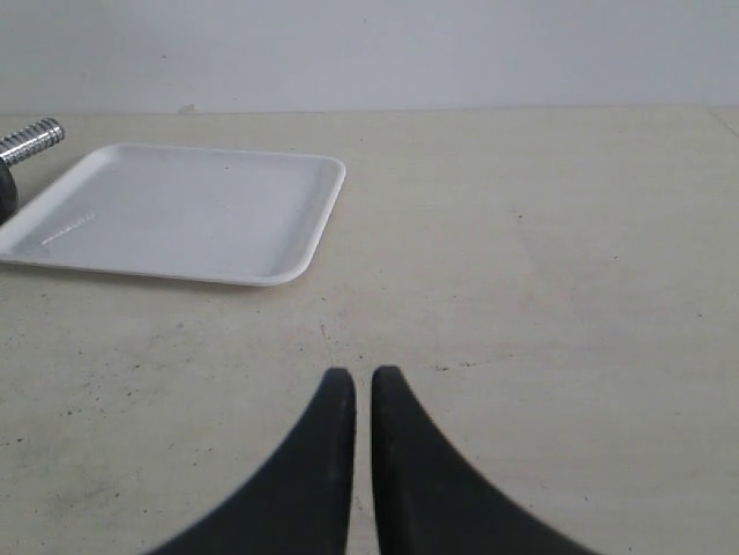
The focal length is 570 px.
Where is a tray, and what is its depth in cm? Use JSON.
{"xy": [224, 216], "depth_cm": 48.8}
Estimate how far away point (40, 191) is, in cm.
53.2
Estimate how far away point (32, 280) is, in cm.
42.5
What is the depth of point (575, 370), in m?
0.343
